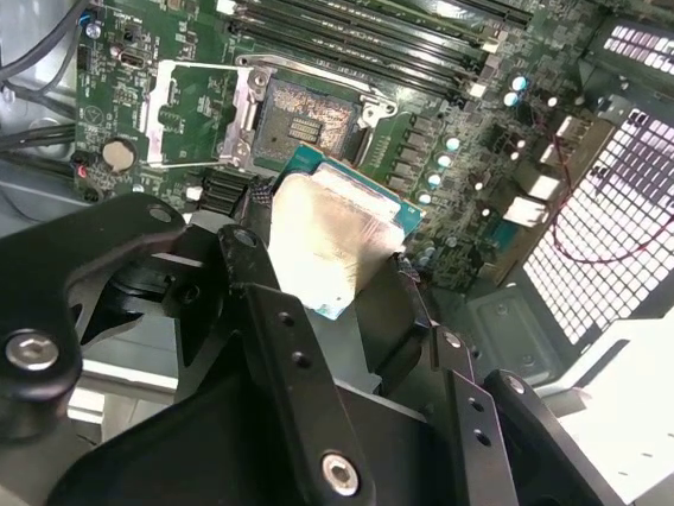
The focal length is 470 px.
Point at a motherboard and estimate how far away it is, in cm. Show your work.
Position in the image: (432, 87)
Edge pixels: (76, 138), (570, 138)
Apparent size = 570 - 76 = 494 px
Real size ≈ 31.2 cm
Distance = focal length · real size / apparent size = 470 · 31.2 / 494 = 29.7 cm
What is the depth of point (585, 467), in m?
0.090
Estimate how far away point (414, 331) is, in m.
0.120
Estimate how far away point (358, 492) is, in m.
0.061
